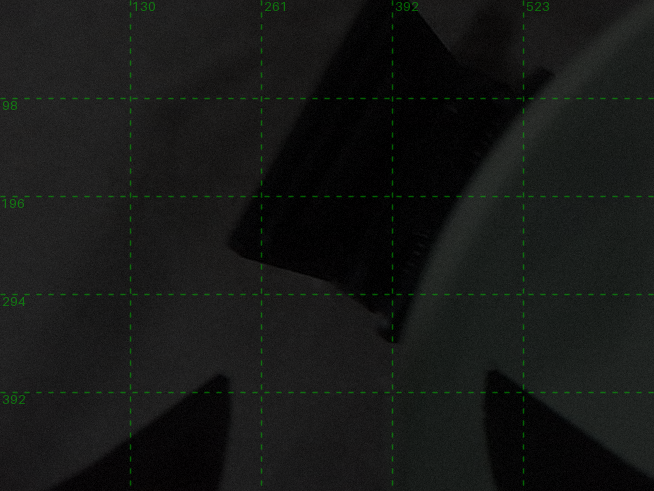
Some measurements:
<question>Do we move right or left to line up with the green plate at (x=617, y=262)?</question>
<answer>right</answer>
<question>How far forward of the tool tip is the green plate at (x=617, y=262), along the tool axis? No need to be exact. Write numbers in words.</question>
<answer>four centimetres</answer>
